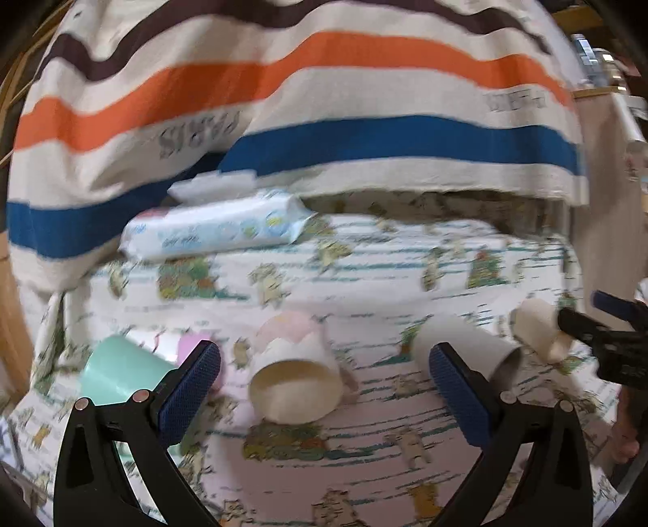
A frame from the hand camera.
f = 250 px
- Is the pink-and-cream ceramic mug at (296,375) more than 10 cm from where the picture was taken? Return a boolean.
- True
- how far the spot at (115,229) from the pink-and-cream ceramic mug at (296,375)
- Approximately 26.6 cm.
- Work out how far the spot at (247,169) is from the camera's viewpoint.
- It's roughly 29.8 cm from the lens.
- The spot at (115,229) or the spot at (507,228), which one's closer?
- Going with the spot at (115,229).
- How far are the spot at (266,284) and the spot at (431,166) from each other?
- Approximately 26.3 cm.
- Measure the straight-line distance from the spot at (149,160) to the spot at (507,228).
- That's roughly 60.0 cm.
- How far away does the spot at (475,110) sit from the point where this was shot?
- Around 27.6 cm.
